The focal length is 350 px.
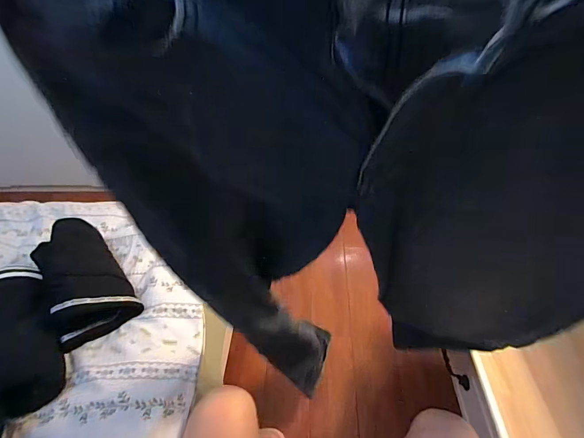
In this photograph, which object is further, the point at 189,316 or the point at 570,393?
the point at 570,393

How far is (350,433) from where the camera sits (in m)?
0.937

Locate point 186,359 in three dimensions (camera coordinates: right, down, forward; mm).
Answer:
(-185, 248, 613)

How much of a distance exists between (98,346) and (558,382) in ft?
3.130

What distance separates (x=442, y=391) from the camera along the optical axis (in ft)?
3.259

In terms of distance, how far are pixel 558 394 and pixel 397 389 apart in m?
0.386

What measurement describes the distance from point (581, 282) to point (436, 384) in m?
0.790

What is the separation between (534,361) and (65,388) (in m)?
0.964

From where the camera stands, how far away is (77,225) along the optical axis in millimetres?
721

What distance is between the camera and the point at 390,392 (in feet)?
3.302

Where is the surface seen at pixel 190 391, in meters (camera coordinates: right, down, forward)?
(-0.171, 0.290, 0.585)

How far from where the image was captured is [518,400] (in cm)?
73.0

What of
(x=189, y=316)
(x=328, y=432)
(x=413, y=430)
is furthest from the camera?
(x=328, y=432)

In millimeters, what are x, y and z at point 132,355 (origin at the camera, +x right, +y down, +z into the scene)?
(-269, 231, 587)

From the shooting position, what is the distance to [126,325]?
2.081ft

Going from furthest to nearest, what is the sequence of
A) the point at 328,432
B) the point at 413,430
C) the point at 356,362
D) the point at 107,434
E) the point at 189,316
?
the point at 356,362, the point at 328,432, the point at 189,316, the point at 413,430, the point at 107,434

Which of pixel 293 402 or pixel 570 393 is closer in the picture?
pixel 570 393

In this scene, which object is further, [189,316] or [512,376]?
[512,376]

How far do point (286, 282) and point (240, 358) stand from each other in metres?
0.324

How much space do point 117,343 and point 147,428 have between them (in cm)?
15.6

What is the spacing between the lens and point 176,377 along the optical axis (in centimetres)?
58.5

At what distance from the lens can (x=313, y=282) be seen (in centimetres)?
128.9

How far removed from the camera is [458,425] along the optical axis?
53.2 centimetres
